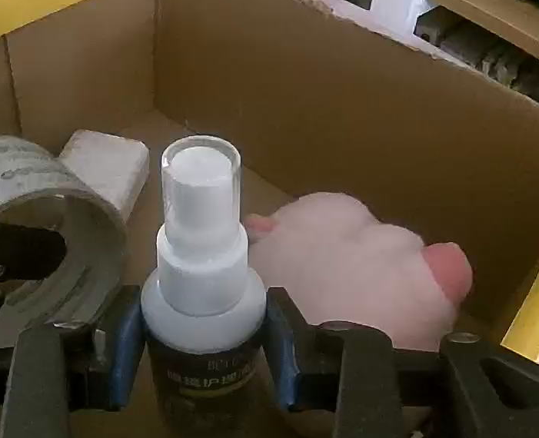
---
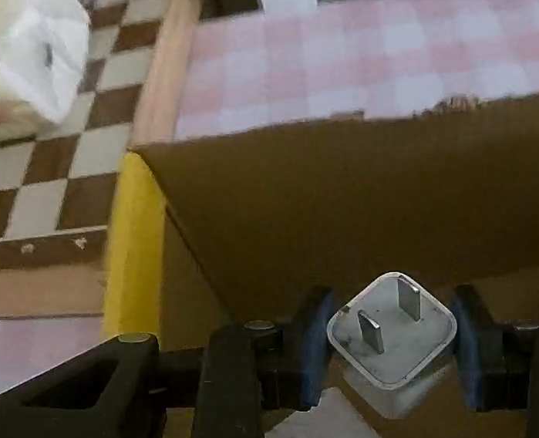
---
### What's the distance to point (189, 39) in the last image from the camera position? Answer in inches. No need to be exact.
15in

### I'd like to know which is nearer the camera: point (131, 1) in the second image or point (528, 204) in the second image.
point (528, 204) in the second image

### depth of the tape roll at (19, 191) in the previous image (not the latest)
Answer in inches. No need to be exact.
6in

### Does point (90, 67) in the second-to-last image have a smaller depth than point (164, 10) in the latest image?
yes

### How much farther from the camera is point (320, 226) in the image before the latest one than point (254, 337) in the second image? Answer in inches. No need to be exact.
4in

